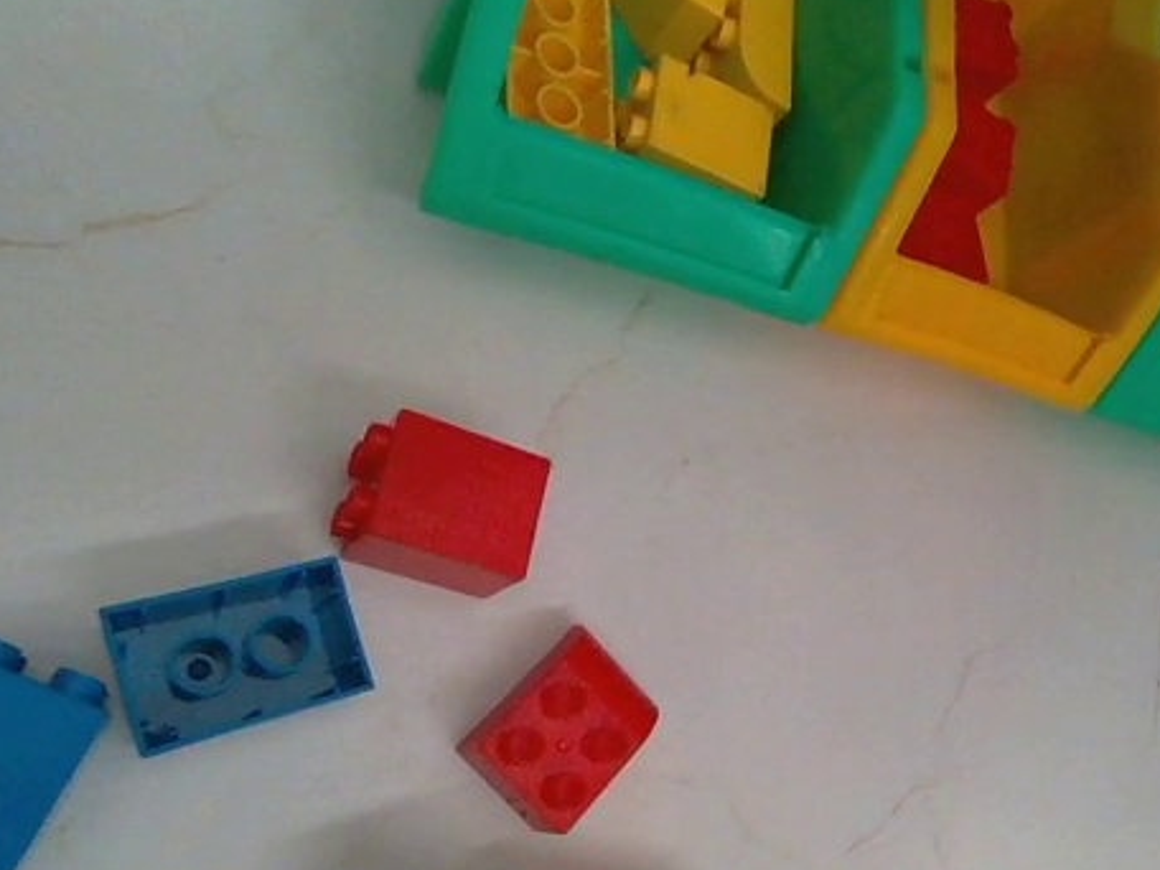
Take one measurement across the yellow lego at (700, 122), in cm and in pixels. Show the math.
Physical size ≈ 4.3 cm
Opposite edges: (631, 98), (770, 147)
Apparent size = √((770 − 631)² + (147 − 98)²) = 147 px
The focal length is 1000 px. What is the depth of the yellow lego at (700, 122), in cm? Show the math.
Distance from the camera = focal length × physical size ÷ apparent size = 1000 × 4.3 ÷ 147 = 29.3 cm
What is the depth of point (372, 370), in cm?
26.1
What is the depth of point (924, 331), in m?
0.319
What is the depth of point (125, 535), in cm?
22.4
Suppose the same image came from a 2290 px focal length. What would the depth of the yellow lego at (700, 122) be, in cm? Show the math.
Distance from the camera = focal length × physical size ÷ apparent size = 2290 × 4.3 ÷ 147 = 67.0 cm
